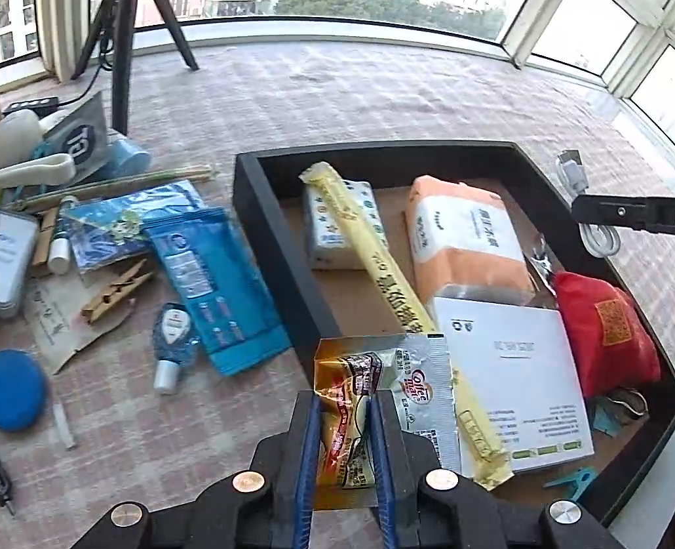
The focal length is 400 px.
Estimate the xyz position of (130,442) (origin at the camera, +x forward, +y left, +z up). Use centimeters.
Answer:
(19.5, 12.0, -9.4)

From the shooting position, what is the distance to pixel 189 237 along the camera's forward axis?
264 mm

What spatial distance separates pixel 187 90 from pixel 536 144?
1.643 feet

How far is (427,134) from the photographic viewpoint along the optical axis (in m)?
0.46

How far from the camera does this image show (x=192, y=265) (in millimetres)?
251

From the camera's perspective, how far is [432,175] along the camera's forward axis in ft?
1.28

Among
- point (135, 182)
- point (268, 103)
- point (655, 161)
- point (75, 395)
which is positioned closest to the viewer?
point (75, 395)

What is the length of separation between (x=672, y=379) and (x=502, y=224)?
0.24 metres

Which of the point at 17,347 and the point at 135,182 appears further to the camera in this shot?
the point at 135,182

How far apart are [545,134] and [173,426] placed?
67.7 cm

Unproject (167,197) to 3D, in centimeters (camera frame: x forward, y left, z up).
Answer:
(28.2, 12.8, 5.9)

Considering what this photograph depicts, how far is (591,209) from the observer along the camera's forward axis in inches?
8.39

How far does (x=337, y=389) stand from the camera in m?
0.12

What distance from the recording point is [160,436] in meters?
0.20

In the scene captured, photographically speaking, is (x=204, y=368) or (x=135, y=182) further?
(x=135, y=182)

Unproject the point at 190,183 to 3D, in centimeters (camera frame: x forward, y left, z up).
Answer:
(31.4, 12.2, 7.7)

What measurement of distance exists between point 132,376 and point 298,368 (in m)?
0.11

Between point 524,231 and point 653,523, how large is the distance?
34.2cm

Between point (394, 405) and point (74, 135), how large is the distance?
12.89 inches

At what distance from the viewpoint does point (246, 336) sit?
0.807 feet

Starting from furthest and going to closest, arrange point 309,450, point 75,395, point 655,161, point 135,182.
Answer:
point 655,161
point 135,182
point 75,395
point 309,450

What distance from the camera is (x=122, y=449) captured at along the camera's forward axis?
7.50 inches

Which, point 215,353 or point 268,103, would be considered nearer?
point 215,353
